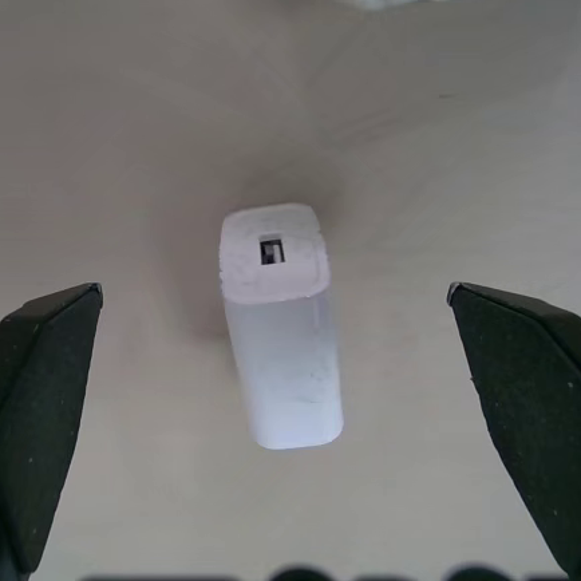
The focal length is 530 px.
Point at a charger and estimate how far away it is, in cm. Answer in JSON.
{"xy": [281, 321], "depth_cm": 11.2}
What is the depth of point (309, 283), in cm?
11.0
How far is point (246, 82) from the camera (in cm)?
11.6
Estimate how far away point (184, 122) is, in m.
0.12
